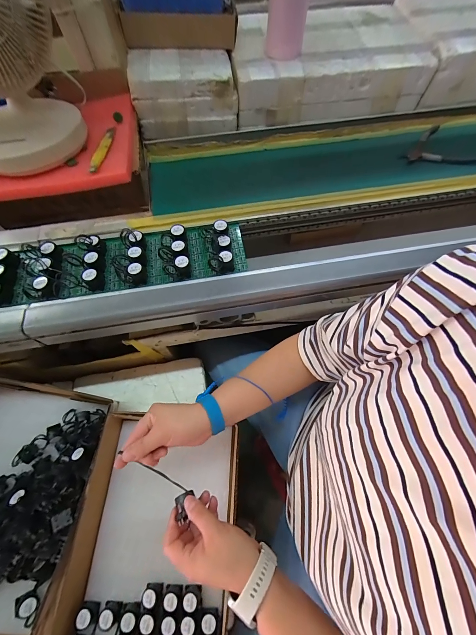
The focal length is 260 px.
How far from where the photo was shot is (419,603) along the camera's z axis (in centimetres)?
16.9

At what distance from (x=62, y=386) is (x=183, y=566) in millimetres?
437

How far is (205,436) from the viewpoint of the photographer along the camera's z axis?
0.35 m

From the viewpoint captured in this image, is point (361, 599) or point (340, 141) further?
point (340, 141)

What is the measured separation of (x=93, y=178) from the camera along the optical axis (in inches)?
17.40

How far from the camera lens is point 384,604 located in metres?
0.19

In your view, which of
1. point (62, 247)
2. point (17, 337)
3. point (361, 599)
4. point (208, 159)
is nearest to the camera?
point (361, 599)

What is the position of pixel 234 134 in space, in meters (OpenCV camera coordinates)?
(-0.007, -0.356, 0.507)

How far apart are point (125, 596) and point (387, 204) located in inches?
31.17

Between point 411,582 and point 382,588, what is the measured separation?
29 millimetres

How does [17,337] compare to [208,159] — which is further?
[208,159]

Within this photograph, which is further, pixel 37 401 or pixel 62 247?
pixel 37 401

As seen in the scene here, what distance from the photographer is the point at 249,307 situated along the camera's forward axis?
1.354 ft

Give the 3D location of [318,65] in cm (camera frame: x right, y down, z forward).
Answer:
(17.4, -54.2, 56.1)

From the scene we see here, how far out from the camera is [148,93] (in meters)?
0.53

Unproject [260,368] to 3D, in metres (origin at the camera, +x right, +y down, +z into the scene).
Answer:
(0.034, 0.076, 0.389)

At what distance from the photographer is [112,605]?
15.79 inches

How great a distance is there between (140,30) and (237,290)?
0.63 metres

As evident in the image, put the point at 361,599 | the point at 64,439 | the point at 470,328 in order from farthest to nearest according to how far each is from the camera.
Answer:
the point at 64,439 > the point at 361,599 > the point at 470,328

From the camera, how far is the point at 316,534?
286 mm

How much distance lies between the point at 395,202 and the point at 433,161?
12.3 centimetres

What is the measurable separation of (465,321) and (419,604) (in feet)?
0.63

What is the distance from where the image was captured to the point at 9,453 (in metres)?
0.47
